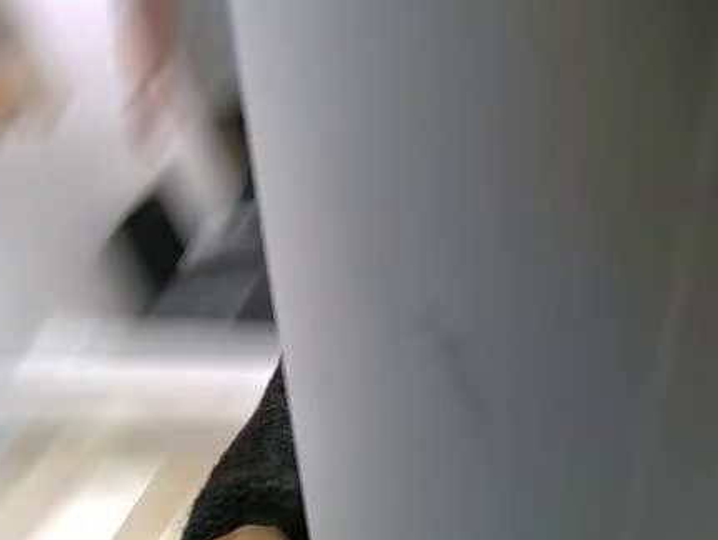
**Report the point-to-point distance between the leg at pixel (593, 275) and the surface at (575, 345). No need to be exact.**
approximately 6 mm

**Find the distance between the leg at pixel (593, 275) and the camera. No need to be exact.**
approximately 44 mm

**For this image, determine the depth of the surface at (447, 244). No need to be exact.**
approximately 47 mm

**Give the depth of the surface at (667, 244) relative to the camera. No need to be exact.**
approximately 42 mm

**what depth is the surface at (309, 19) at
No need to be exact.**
approximately 46 mm

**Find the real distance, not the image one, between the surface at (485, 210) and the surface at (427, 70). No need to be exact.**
approximately 10 mm

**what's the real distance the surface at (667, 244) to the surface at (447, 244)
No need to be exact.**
approximately 15 mm

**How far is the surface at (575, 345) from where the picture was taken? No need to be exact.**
approximately 46 mm

